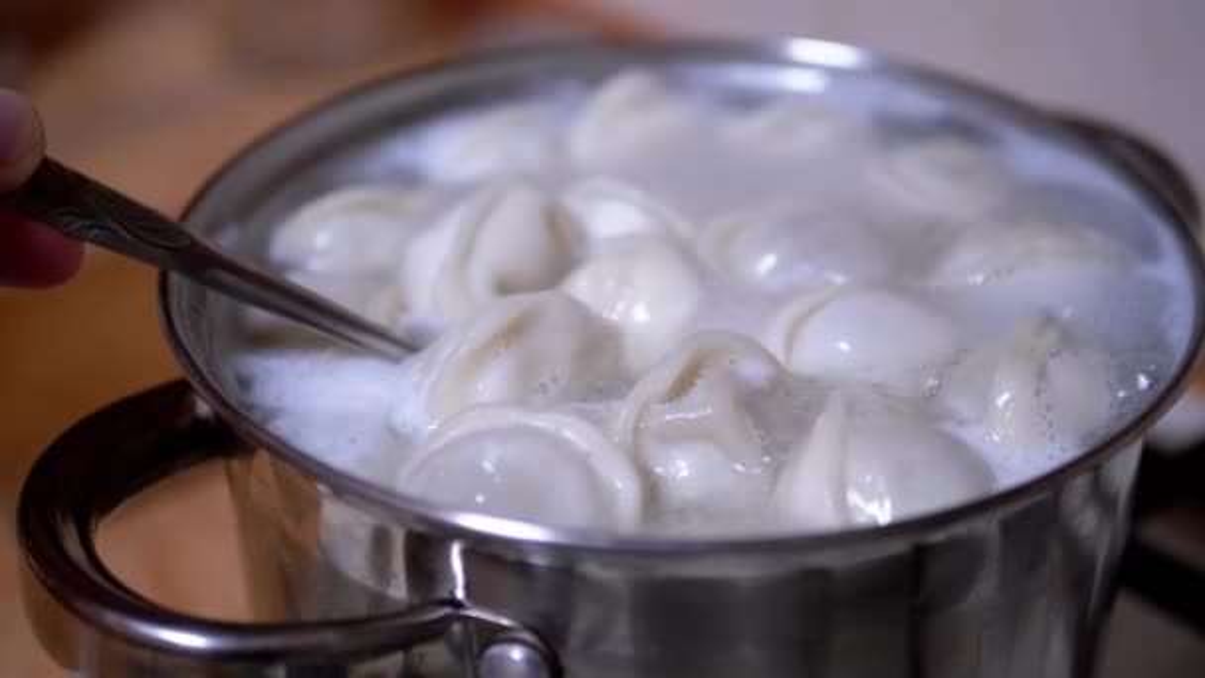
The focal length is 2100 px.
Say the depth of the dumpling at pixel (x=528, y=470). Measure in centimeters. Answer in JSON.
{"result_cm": 34.4}
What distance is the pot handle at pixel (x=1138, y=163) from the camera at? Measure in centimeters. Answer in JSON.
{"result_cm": 44.3}
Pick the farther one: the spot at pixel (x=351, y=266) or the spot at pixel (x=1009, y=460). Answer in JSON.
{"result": "spot at pixel (x=351, y=266)"}
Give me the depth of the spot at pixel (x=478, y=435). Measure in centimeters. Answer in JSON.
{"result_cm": 35.2}
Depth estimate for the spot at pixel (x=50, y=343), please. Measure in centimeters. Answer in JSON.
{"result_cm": 54.7}
